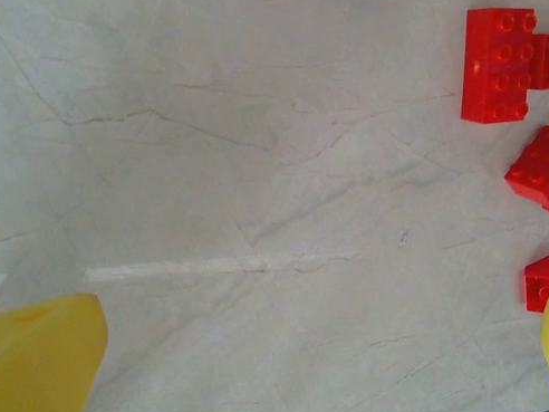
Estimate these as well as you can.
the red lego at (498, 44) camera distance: 9 inches
